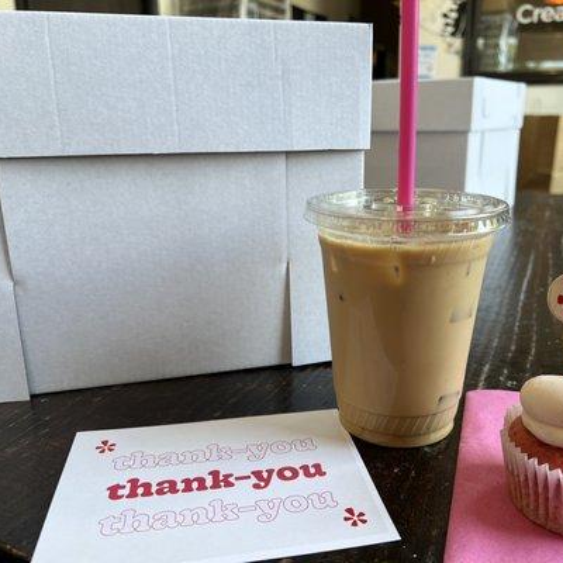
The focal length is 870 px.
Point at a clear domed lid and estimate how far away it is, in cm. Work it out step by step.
Position in the image: (408, 221)
Endpoints: (306, 213), (510, 216)
Size in the image = √((510 − 306)² + (216 − 213)²) = 204 px
Actual size ≈ 10.0 cm
Depth = focal length × actual size ÷ size in the image = 870 × 10.0 ÷ 204 = 42.6 cm
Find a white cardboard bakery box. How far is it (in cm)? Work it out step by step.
Position in the image: (452, 135)
Endpoints: (372, 135), (518, 134)
Size in the image = √((518 − 372)² + (135 − 134)²) = 146 px
Actual size ≈ 14.4 cm
Depth = focal length × actual size ÷ size in the image = 870 × 14.4 ÷ 146 = 85.8 cm
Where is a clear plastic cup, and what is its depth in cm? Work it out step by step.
Position in the image: (401, 304)
Endpoints: (393, 445), (418, 192)
Size in the image = √((418 − 393)² + (445 − 192)²) = 254 px
Actual size ≈ 12.5 cm
Depth = focal length × actual size ÷ size in the image = 870 × 12.5 ÷ 254 = 42.8 cm
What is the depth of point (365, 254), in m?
0.417
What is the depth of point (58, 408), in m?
0.481
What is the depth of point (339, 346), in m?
0.447
